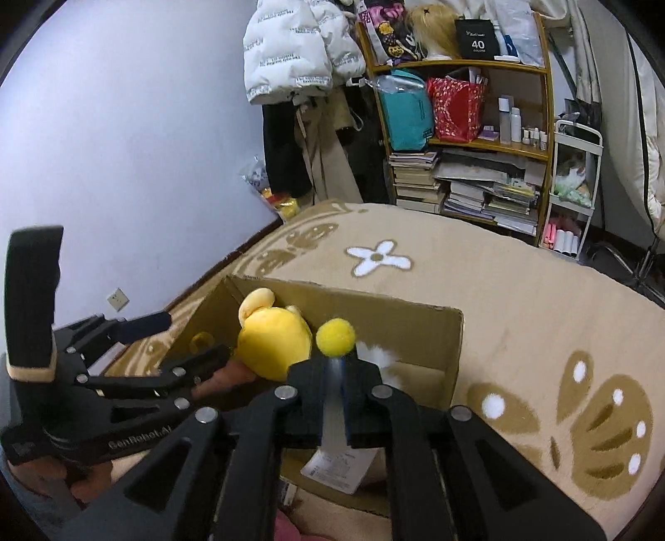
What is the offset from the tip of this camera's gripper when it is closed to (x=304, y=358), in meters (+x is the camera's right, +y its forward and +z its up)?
(-0.028, 0.107, -0.042)

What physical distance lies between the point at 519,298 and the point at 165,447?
0.37 meters

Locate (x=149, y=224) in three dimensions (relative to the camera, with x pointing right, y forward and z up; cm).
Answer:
(-80.2, 90.1, 22.8)

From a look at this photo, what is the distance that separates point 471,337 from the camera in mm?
259

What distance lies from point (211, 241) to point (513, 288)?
4.051 feet

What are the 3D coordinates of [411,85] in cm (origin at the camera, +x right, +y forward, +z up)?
(28.7, 70.4, 68.5)

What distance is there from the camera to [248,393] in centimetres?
24.4

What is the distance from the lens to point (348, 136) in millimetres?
1014

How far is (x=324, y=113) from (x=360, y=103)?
0.21m

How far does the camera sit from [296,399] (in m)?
0.07

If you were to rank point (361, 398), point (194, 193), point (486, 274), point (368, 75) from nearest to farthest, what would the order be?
point (361, 398)
point (486, 274)
point (368, 75)
point (194, 193)

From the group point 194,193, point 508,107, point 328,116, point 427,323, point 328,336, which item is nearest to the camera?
point 328,336

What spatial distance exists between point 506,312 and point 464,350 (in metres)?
0.08

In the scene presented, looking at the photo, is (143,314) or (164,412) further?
(143,314)

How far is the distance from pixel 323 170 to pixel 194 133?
62.5cm

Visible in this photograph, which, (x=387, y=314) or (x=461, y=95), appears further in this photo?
(x=461, y=95)

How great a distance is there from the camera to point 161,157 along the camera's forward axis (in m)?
0.83

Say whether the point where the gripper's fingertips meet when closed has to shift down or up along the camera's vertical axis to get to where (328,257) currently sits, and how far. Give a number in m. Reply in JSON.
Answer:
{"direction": "up", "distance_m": 0.068}

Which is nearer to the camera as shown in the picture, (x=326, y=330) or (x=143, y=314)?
(x=326, y=330)

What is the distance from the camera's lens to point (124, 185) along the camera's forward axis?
754 mm

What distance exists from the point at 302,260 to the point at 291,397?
37.3cm

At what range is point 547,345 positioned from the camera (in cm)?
21.4

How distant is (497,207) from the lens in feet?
2.82

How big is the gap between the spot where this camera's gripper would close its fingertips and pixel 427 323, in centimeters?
8.8

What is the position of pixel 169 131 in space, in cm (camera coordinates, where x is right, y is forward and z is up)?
(-69.8, 80.9, 62.0)

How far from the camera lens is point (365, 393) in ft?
0.26

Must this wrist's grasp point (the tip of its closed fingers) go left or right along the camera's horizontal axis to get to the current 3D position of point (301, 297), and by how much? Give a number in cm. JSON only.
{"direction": "left", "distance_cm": 2.8}
